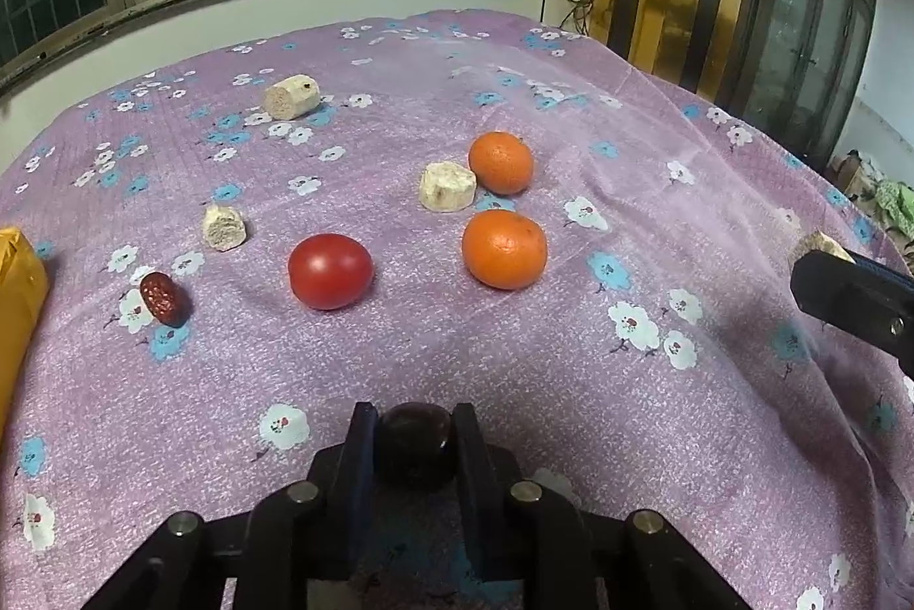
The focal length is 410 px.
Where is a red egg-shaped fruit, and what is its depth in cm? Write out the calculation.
Position in the image: (328, 267)
Edge pixels: (290, 279), (372, 262)
Apparent size = √((372 − 290)² + (279 − 262)²) = 84 px
Physical size ≈ 3.1 cm
Distance = focal length × physical size ÷ apparent size = 410 × 3.1 ÷ 84 = 15.1 cm
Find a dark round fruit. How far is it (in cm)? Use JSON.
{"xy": [416, 451], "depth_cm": 10.4}
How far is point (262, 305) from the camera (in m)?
0.157
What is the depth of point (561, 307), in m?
0.157
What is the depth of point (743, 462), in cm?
10.6
